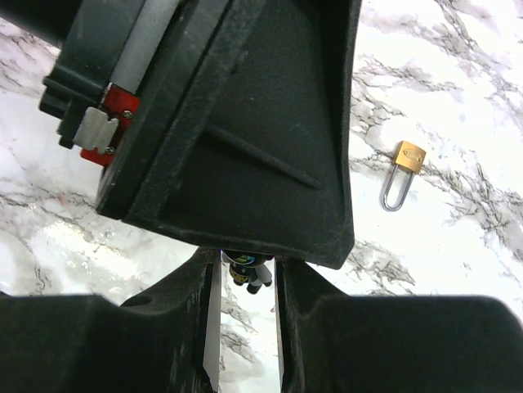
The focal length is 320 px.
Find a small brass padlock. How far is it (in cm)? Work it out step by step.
Location: (409, 159)
Opposite edges: (392, 211), (414, 145)
Apparent size = √((414 - 392)² + (211 - 145)²) = 70 px
Real size ≈ 7.3 cm
Depth = focal length × real size / apparent size = 320 × 7.3 / 70 = 33.4 cm
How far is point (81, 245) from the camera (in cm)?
28.4
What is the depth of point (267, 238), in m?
0.088
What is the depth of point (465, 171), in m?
0.357
